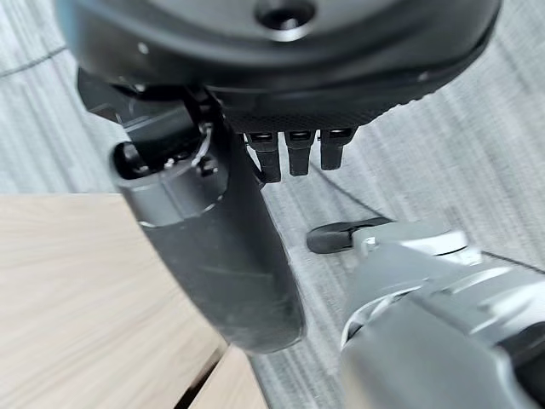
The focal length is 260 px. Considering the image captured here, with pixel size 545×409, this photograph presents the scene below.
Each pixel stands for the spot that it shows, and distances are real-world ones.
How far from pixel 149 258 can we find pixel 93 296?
13.9cm

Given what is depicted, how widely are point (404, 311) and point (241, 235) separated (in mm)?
149

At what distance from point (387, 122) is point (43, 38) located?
0.898 m

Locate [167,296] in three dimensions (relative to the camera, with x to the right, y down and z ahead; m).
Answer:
(-0.209, 0.168, 0.517)

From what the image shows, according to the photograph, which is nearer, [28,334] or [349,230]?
[28,334]

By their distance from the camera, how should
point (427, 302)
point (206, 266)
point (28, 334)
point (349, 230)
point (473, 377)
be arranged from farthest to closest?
point (349, 230) > point (28, 334) > point (427, 302) > point (473, 377) > point (206, 266)

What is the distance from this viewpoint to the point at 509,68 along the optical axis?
485 millimetres

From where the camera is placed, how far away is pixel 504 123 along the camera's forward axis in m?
0.495

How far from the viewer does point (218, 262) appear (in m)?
0.074

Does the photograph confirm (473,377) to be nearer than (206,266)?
No

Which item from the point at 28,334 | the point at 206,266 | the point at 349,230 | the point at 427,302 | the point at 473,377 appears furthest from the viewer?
the point at 349,230

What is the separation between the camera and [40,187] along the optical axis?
0.739 meters

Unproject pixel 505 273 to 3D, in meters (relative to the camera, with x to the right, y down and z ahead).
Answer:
(0.147, 0.038, 0.162)

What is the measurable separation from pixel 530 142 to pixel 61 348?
83.3 cm

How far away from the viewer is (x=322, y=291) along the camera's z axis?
1.929ft

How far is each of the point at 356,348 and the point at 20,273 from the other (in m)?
0.392

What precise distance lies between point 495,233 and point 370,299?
19.10 inches

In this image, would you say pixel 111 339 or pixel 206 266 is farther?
pixel 111 339

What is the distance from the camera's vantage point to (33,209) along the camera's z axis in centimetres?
36.0

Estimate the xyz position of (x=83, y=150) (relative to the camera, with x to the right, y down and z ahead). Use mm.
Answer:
(-506, -169, 695)

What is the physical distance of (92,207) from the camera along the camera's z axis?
0.446 meters

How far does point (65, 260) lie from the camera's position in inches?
14.66

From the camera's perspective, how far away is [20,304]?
0.301 m
